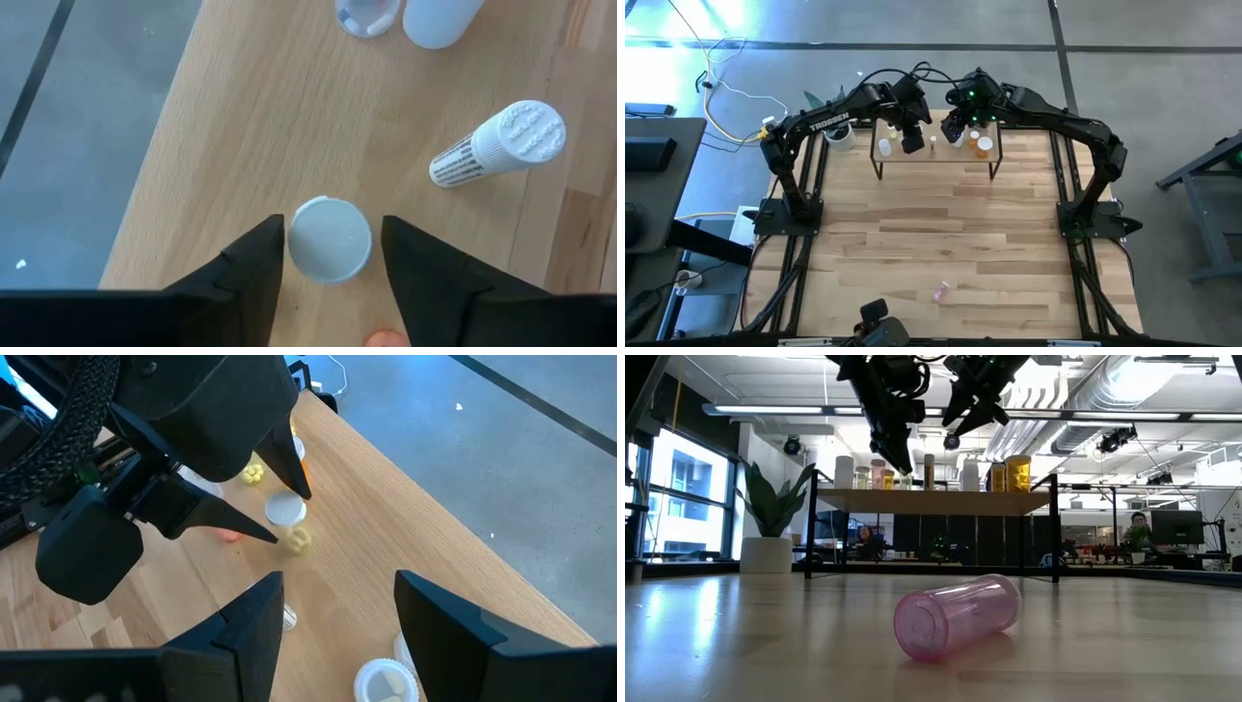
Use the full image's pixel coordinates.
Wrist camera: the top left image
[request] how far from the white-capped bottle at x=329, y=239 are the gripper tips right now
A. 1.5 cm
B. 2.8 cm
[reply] A. 1.5 cm
